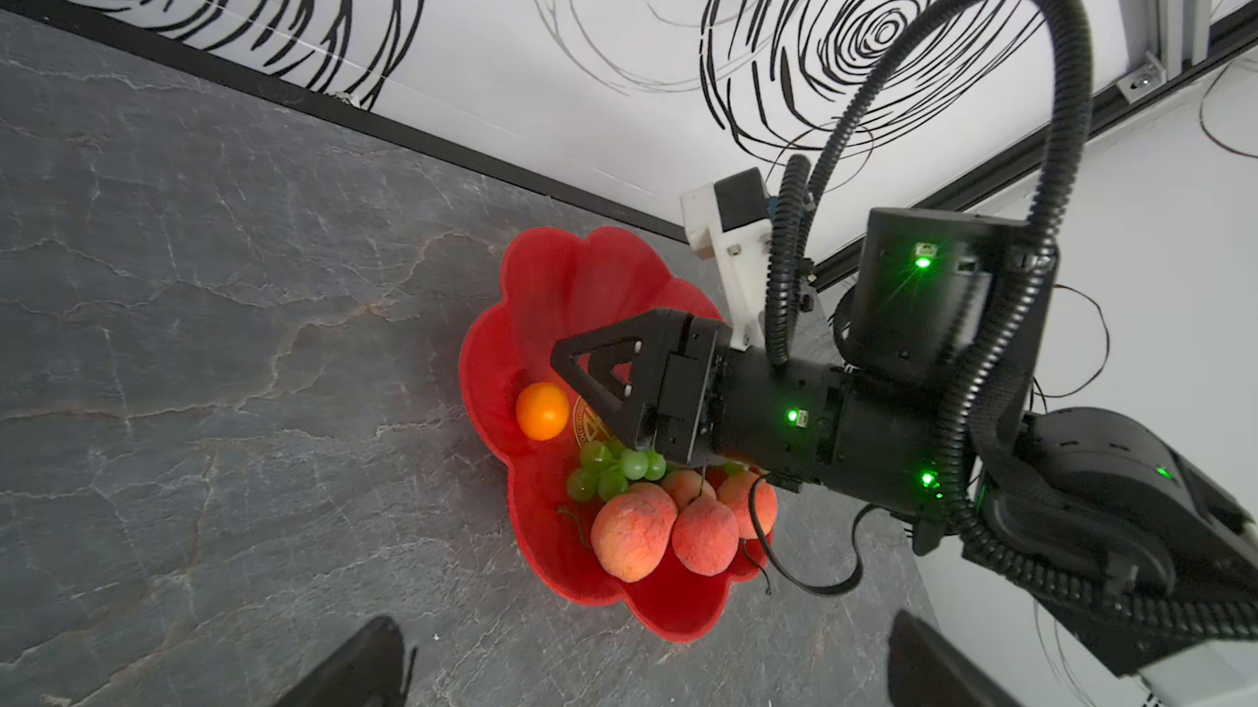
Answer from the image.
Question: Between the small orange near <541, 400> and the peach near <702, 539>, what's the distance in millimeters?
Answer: 123 mm

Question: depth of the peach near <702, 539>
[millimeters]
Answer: 313 mm, roughly.

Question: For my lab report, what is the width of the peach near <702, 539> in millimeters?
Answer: Best guess: 41 mm.

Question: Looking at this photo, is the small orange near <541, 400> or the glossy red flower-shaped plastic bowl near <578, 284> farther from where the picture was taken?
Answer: Probably the glossy red flower-shaped plastic bowl.

